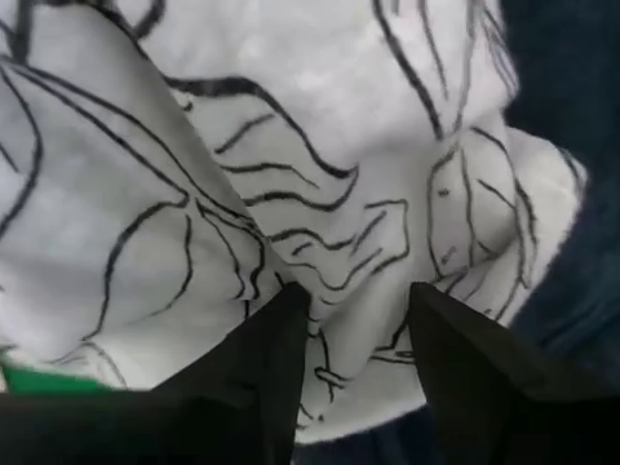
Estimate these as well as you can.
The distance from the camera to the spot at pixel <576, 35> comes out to 9.8 cm.
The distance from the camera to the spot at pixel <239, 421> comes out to 4.5 cm.
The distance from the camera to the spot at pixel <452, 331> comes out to 7.8 cm.
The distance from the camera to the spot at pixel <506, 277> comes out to 10.2 cm.
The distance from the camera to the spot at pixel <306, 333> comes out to 9.5 cm.
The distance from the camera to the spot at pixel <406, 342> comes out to 10.4 cm.
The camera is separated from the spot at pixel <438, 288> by 10.5 cm.
